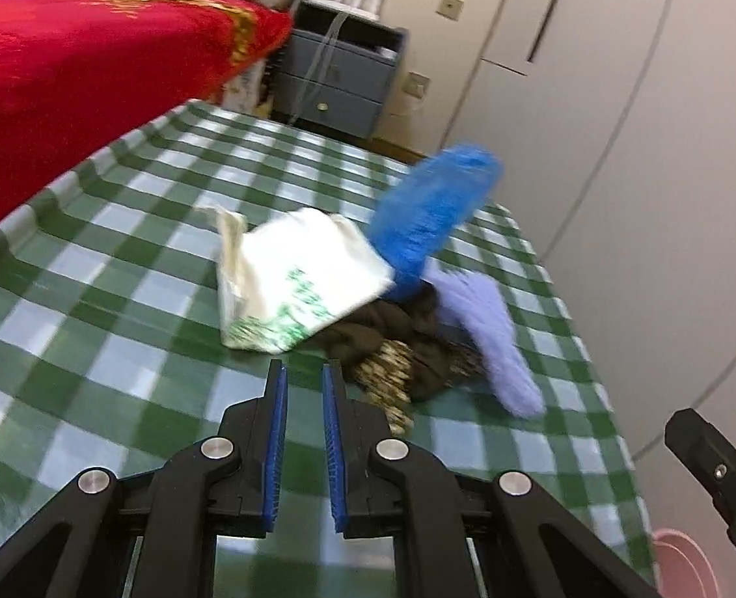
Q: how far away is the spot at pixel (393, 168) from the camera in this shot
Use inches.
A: 20.2 in.
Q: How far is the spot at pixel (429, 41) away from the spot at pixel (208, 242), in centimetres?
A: 137.0 cm.
